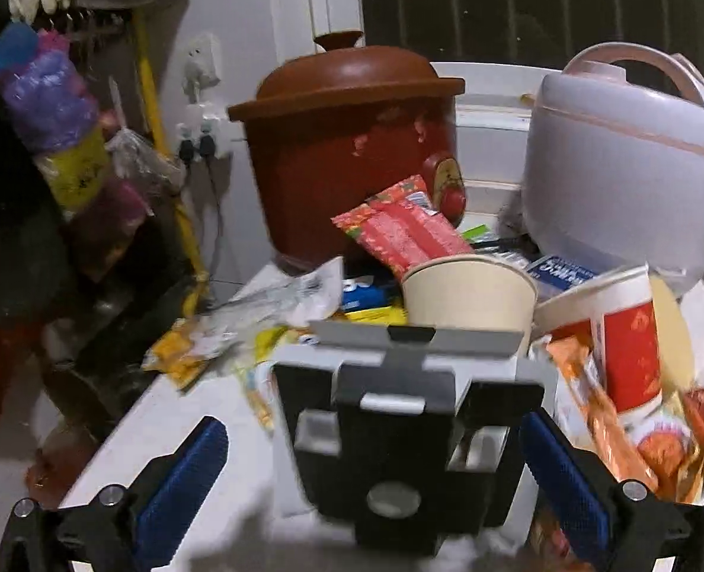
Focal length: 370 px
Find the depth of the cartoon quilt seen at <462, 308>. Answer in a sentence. I don't see any cartoon quilt in this image.
